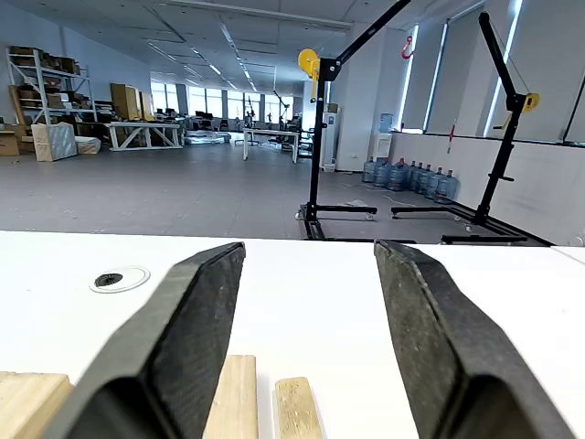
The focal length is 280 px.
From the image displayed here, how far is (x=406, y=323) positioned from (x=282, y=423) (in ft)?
0.456

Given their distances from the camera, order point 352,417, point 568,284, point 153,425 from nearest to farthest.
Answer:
point 153,425, point 352,417, point 568,284

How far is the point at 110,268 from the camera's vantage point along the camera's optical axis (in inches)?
13.61

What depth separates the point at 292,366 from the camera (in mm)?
227

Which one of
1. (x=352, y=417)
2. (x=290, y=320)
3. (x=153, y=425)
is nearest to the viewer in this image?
(x=153, y=425)

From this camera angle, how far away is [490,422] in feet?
0.163

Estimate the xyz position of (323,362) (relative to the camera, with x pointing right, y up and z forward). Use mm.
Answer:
(18, -109, 234)

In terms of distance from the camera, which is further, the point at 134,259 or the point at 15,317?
the point at 134,259

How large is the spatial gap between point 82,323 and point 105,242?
18.7 cm

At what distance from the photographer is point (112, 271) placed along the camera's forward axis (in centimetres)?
34.2

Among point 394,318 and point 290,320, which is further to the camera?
point 290,320

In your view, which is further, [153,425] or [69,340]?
[69,340]

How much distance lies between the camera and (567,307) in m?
0.337

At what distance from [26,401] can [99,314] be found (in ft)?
0.403

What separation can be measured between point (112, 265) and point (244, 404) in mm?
285

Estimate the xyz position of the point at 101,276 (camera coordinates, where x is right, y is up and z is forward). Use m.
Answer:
(-0.238, -0.051, 0.329)

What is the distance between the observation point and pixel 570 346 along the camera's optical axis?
0.273 meters

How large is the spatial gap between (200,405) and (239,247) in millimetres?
47

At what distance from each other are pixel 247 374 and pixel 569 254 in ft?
1.996

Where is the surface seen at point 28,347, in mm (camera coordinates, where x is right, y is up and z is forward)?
(-224, -94, 224)

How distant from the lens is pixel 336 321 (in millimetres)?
284

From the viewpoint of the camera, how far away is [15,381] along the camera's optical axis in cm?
16.4

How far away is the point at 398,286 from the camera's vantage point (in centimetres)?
7.8
